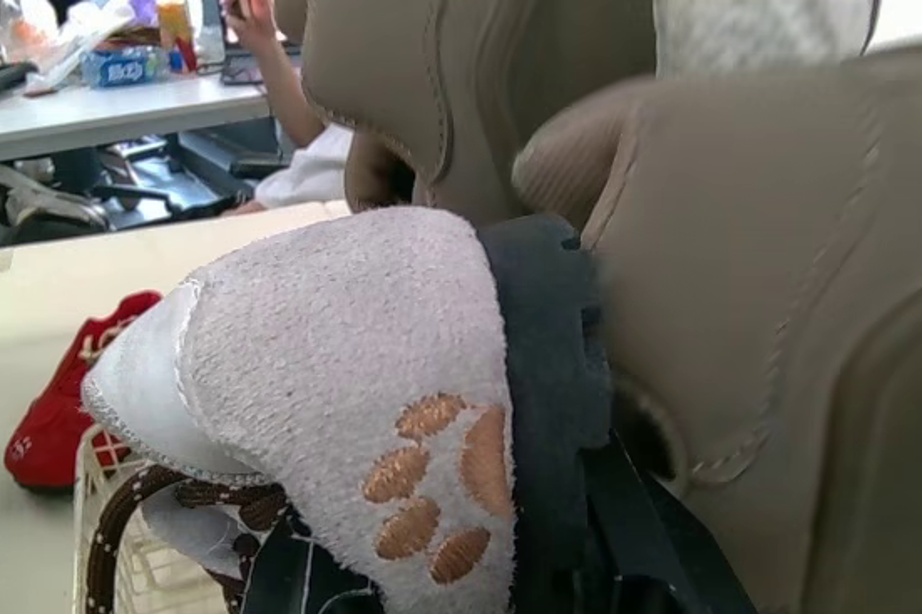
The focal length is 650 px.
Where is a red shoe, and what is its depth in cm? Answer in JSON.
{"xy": [40, 450], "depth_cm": 38.5}
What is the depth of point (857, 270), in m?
0.070
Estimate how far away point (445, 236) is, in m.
0.072
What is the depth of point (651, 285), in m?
0.080
